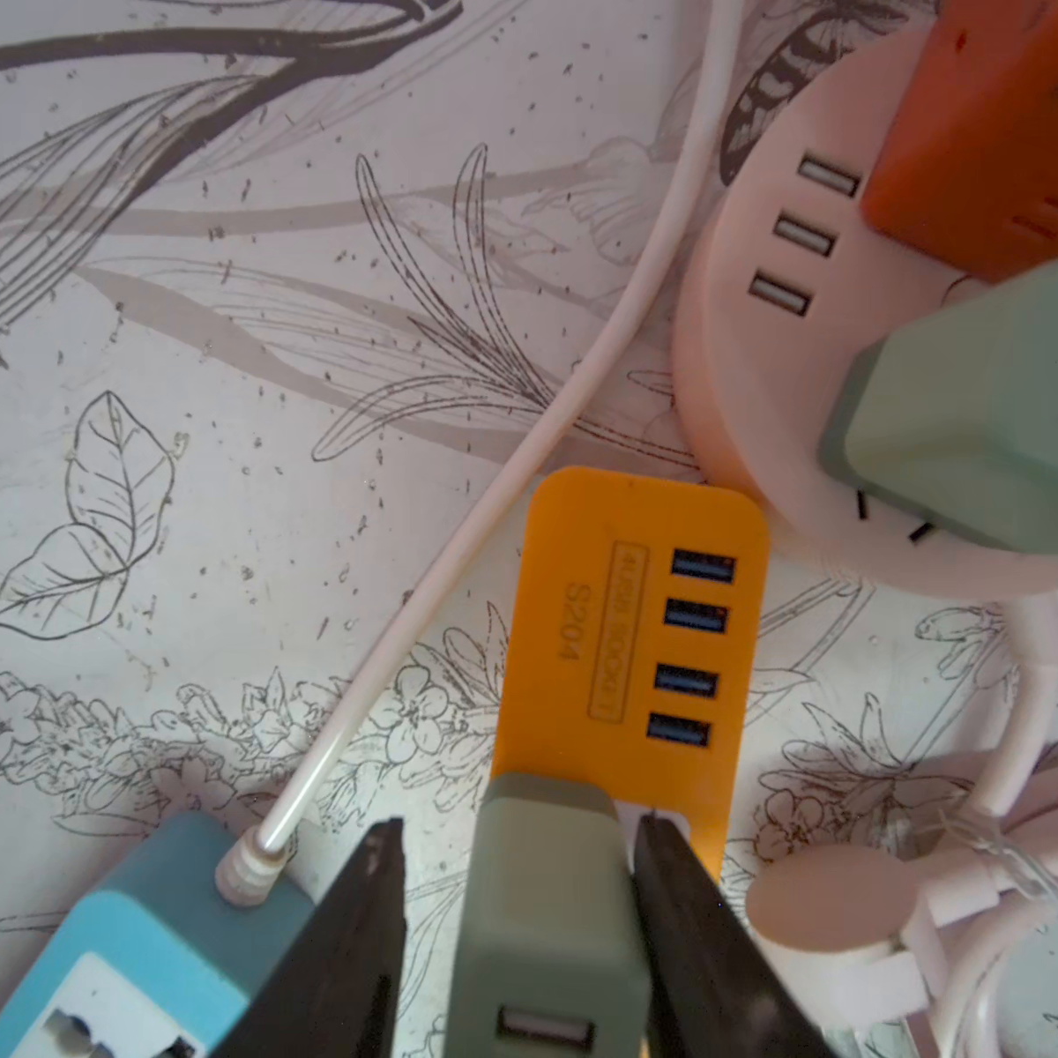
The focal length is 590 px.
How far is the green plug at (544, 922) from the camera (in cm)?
7.8
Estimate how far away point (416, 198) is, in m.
0.150
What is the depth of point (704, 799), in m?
0.121
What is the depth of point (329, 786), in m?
0.154
